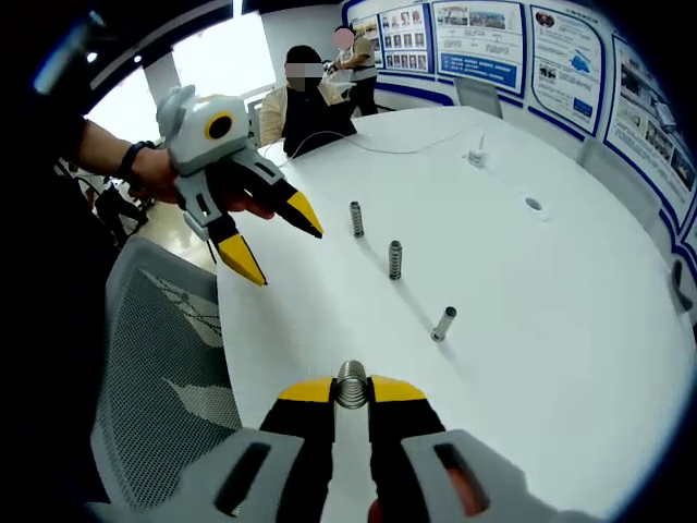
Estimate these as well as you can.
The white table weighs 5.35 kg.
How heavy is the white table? 5.35 kg
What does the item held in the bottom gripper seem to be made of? Shiny metal
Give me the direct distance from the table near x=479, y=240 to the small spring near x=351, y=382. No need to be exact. around 12 inches
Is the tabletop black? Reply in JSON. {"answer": "no"}
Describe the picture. A gripper with yellow tips holds a metal spring over a white table with small metal parts standing on it, while another handheld gripper is at the left and people and wall posters are in the background.
